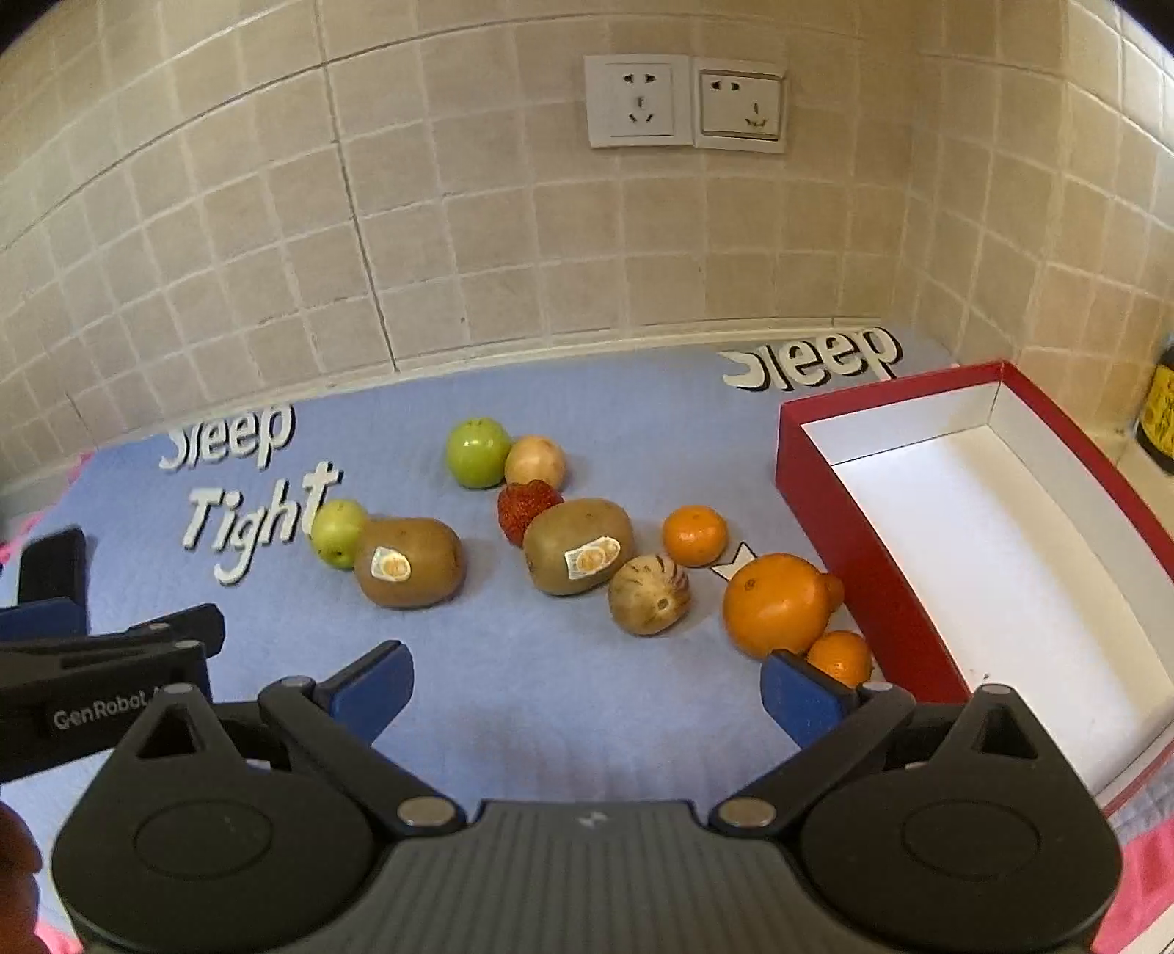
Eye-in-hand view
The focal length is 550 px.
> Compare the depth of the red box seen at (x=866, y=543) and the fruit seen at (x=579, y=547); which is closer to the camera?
the red box
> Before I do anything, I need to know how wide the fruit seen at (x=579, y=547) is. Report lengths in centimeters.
6.4 cm
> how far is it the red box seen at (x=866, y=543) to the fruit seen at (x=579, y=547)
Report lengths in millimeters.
155 mm
